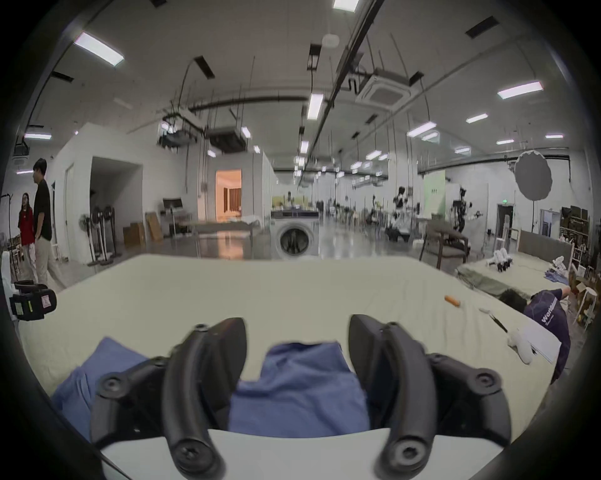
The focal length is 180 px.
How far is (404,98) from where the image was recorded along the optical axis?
8.091 ft

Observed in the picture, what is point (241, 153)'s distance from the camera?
634.7 cm

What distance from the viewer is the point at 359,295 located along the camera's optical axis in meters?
0.629

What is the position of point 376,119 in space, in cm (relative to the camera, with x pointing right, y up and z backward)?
(356.0, 569.4, -664.8)

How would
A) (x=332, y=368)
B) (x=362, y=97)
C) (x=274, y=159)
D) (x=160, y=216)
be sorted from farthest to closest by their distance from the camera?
(x=274, y=159)
(x=160, y=216)
(x=362, y=97)
(x=332, y=368)

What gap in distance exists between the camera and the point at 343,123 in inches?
293.03

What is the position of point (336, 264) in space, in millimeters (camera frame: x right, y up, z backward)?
(203, -137, -991)

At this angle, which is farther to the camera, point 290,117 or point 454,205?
point 290,117

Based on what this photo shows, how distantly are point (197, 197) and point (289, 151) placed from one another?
524.0cm

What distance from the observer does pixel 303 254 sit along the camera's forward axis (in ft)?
7.245

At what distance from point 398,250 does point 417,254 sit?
0.452 metres

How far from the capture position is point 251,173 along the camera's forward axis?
6556mm

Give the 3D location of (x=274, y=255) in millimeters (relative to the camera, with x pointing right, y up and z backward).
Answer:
(-322, -181, -2166)

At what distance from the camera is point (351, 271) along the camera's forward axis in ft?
2.883

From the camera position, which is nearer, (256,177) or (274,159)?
(256,177)

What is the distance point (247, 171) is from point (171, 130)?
11.165ft

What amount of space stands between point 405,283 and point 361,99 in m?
3.980

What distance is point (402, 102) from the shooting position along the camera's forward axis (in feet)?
8.669

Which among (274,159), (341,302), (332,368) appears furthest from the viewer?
(274,159)

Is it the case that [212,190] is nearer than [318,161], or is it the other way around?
[212,190]

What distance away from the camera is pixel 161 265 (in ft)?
2.788

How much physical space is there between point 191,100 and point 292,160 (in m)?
5.741

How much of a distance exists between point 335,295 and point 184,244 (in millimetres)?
4731
